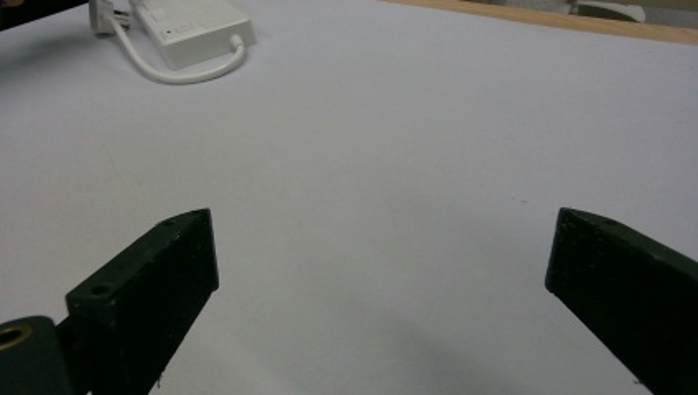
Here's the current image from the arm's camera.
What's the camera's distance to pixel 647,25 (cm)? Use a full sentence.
In this image, the depth of pixel 647,25 is roughly 33.3 centimeters.
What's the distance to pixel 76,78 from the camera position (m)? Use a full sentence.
Relative to the camera, pixel 76,78 sits at a depth of 0.335 meters.
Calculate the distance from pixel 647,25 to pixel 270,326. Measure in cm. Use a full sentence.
The estimated distance from pixel 270,326 to pixel 647,25 is 42.2 centimeters.
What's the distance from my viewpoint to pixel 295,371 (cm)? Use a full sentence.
The z-distance from the camera to pixel 295,371 is 13.7 centimeters.
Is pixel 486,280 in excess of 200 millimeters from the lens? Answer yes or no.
No
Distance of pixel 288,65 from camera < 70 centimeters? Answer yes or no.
Yes
